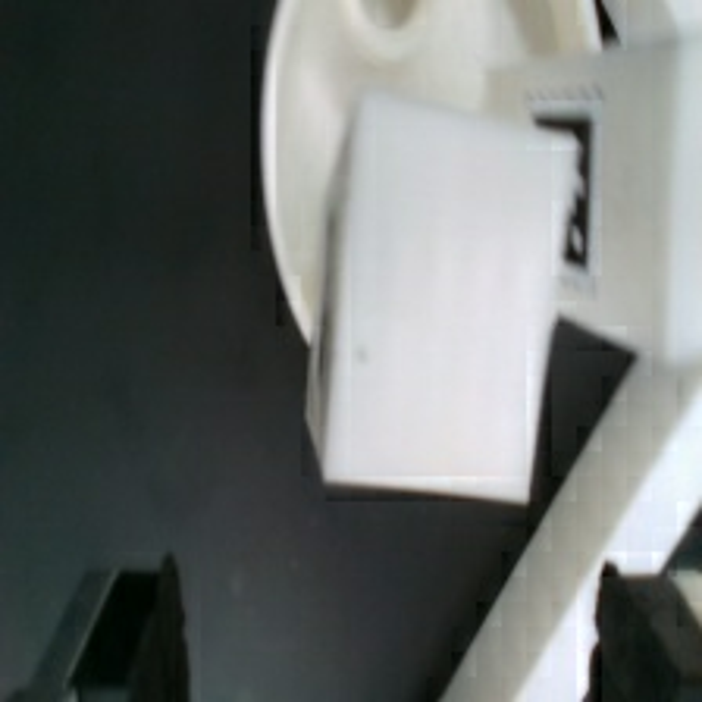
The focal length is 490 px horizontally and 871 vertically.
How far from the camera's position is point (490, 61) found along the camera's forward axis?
169 mm

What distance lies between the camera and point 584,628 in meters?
0.175

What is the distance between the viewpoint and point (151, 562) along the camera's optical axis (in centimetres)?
19.3

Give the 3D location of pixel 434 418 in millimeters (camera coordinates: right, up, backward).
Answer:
(13, -7, -82)

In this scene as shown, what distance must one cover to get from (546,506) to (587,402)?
0.093ft

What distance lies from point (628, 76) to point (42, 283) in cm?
18.2

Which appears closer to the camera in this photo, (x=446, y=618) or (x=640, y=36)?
(x=640, y=36)

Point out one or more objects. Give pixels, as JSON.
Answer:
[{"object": "seat", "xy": [371, 79]}]

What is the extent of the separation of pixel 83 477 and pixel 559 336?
18.3cm

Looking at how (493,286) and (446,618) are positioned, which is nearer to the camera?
(493,286)

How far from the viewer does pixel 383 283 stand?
0.253ft

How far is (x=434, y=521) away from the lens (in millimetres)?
200

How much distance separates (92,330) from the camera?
0.584 ft

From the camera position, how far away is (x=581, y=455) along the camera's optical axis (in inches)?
7.82

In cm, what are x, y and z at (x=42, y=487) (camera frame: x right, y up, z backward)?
(-11.7, -3.0, -18.5)

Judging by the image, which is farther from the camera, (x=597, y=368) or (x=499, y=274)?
(x=597, y=368)

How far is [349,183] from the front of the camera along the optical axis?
0.247ft

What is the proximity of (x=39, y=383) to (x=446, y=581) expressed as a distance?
0.161 m
